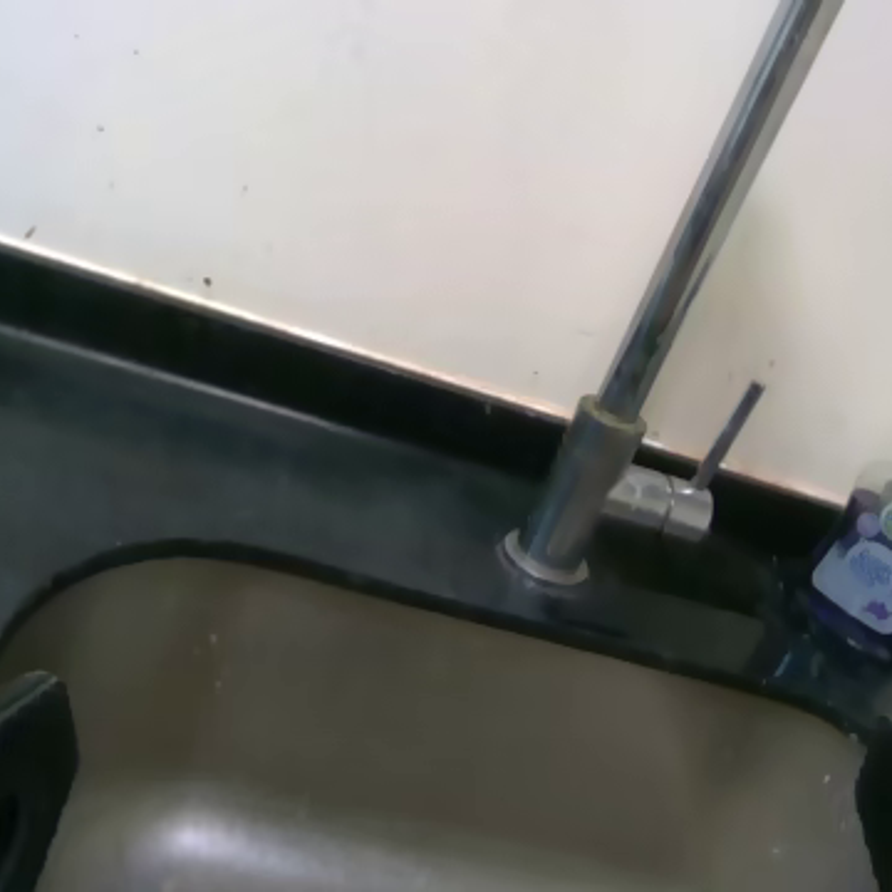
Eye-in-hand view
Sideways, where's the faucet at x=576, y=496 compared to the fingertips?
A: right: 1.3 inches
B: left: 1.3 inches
A
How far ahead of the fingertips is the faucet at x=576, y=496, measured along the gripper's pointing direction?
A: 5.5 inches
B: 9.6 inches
B
